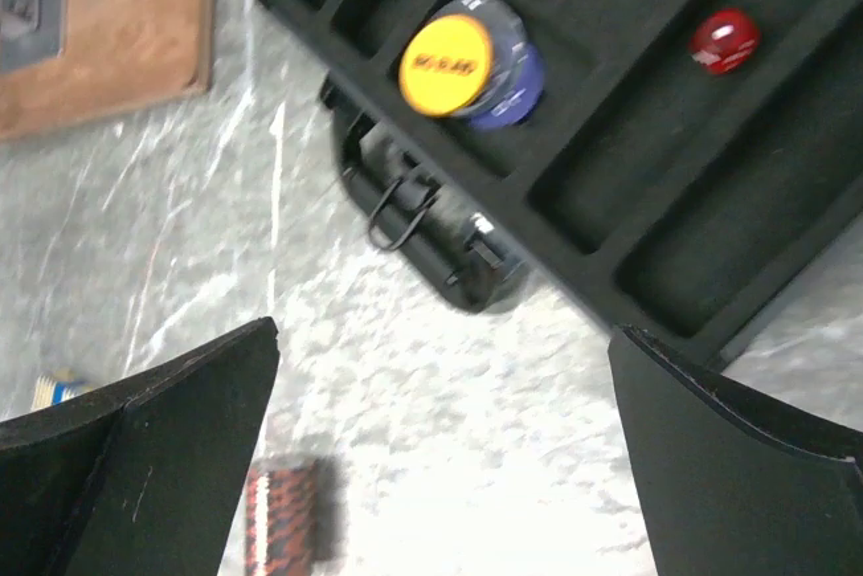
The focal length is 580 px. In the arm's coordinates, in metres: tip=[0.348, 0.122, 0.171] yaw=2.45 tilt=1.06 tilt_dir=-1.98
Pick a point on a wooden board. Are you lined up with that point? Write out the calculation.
Wooden board: at (135, 60)
Spot straight below the gripper: (597, 334)
Gap right in the image ≈ -0.355 m
Gap up in the image ≈ 0.217 m
Image right, in the arm's axes = (cos(yaw), sin(yaw)) = (cos(2.45), sin(2.45)) = (-0.770, 0.638)
Image up, in the arm's axes = (-sin(yaw), cos(yaw)) = (-0.638, -0.770)
Move = gap right * image right + gap up * image up = -0.355 * (-0.770, 0.638) + 0.217 * (-0.638, -0.770) = (0.135, -0.394) m
New position = tip + move = (0.348, 0.122) + (0.135, -0.394) = (0.483, -0.272) m
Distance to move = sqrt(0.135^2 + (-0.394)^2) = 0.416 m
Lined up (within 0.02 m)? 0.416 >= 0.02, so no
